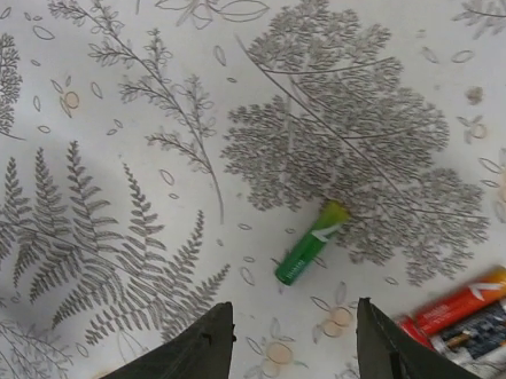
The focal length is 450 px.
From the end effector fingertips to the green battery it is 57 millimeters.
